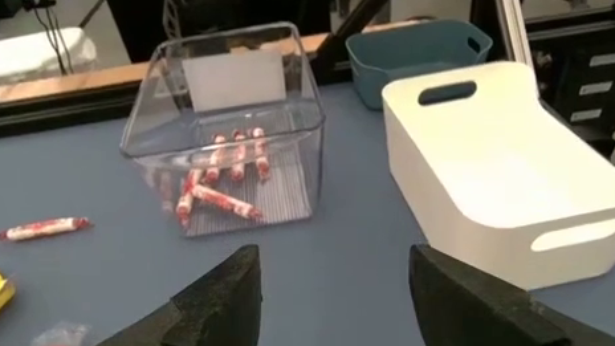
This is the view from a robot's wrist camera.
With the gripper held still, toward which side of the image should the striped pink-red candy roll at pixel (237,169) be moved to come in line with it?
right

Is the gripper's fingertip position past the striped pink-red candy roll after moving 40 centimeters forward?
yes

